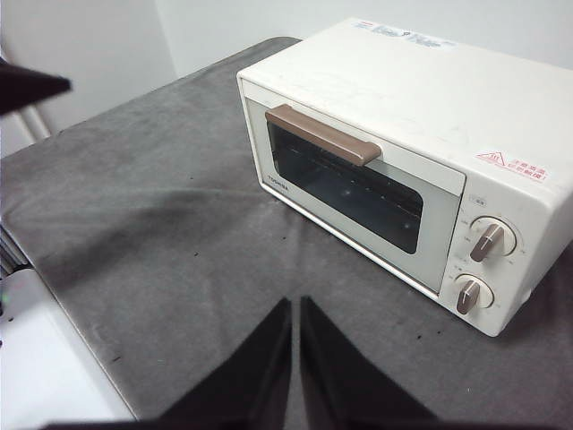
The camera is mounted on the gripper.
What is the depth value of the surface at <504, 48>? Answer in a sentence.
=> From the viewpoint of this photo, the surface at <504, 48> is 67.8 centimeters away.
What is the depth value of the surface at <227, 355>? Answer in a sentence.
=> From the viewpoint of this photo, the surface at <227, 355> is 43.3 centimeters away.
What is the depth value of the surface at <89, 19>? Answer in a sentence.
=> From the viewpoint of this photo, the surface at <89, 19> is 133.4 centimeters away.
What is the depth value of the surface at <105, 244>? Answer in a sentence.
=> From the viewpoint of this photo, the surface at <105, 244> is 57.2 centimeters away.
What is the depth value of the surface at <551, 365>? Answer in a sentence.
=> From the viewpoint of this photo, the surface at <551, 365> is 39.2 centimeters away.
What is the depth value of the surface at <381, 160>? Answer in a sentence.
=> From the viewpoint of this photo, the surface at <381, 160> is 37.1 centimeters away.
